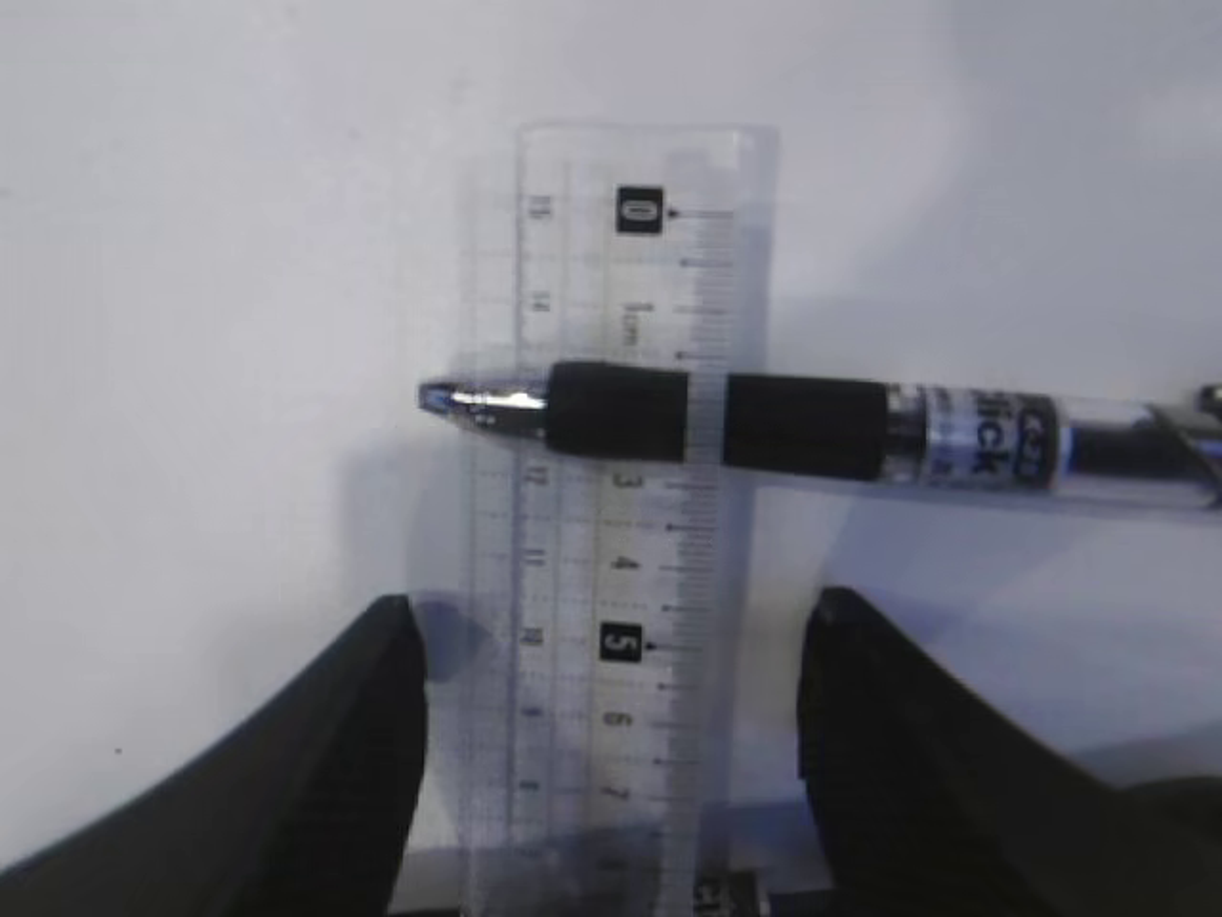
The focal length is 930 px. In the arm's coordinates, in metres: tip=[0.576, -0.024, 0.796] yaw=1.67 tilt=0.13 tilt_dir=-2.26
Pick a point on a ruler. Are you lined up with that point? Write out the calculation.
Ruler: at (604, 256)
Going straight down, the gripper lands at: (605, 619)
Offset right in the picture ≈ -0.001 m
Offset up in the picture ≈ 0.045 m
Picture right, in the arm's axes = (cos(yaw), sin(yaw)) = (cos(1.67), sin(1.67)) = (-0.099, 0.995)
Picture up, in the arm's axes = (-sin(yaw), cos(yaw)) = (-0.995, -0.099)
Move = offset right × picture right + offset up × picture up = -0.001 × (-0.099, 0.995) + 0.045 × (-0.995, -0.099) = (-0.045, -0.005) m
New position = tip + move = (0.576, -0.024) + (-0.045, -0.005) = (0.531, -0.029) m
Length of the move = √((-0.045)² + (-0.005)²) = 0.045 m
Lined up (within 0.02 m)? 0.045 ≥ 0.02, so no
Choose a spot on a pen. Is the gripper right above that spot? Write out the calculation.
Pen: at (825, 428)
Going straight down, the gripper lands at: (605, 619)
Offset right in the picture ≈ 0.025 m
Offset up in the picture ≈ 0.029 m
Picture right, in the arm's axes = (cos(yaw), sin(yaw)) = (cos(1.67), sin(1.67)) = (-0.099, 0.995)
Picture up, in the arm's axes = (-sin(yaw), cos(yaw)) = (-0.995, -0.099)
Move = offset right × picture right + offset up × picture up = 0.025 × (-0.099, 0.995) + 0.029 × (-0.995, -0.099) = (-0.031, 0.022) m
New position = tip + move = (0.576, -0.024) + (-0.031, 0.022) = (0.545, -0.002) m
Length of the move = √((-0.031)² + 0.022²) = 0.038 m
Lined up (within 0.02 m)? 0.038 ≥ 0.02, so no
